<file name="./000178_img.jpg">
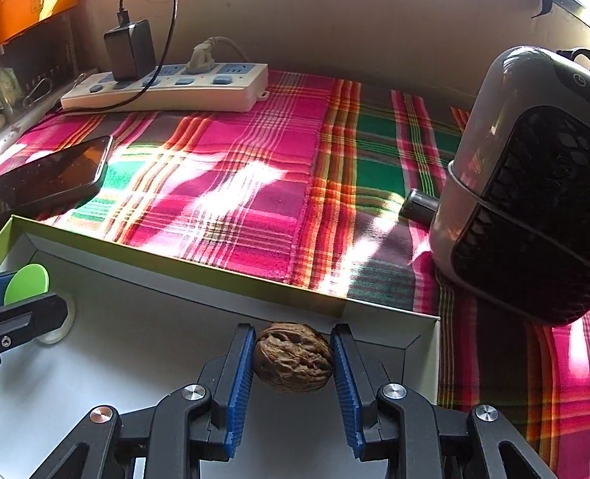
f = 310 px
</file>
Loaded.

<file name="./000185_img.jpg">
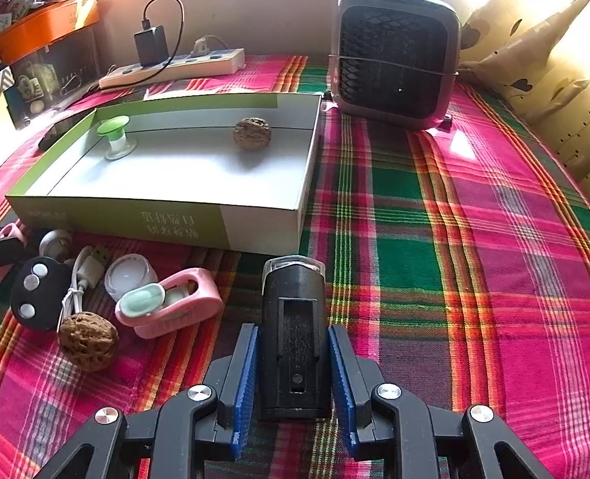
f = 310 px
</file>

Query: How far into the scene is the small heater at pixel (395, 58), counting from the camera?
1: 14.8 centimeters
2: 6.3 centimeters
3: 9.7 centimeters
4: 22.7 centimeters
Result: 4
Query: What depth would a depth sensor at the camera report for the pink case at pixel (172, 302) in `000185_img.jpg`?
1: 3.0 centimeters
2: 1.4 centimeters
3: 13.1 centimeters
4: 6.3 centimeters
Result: 3
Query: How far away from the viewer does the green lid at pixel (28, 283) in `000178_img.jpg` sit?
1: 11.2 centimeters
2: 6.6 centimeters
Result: 1
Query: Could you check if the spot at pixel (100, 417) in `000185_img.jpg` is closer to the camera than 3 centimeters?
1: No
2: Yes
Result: 1
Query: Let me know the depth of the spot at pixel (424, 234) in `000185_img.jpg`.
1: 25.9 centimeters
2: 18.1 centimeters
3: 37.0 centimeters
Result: 2
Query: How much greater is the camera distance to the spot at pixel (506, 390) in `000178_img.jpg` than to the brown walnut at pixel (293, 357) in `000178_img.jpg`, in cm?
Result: 2.1 centimeters
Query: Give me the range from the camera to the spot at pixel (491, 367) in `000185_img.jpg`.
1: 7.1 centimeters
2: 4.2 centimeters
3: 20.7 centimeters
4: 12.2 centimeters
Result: 4
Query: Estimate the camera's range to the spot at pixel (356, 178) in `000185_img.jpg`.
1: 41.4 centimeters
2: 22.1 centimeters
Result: 2
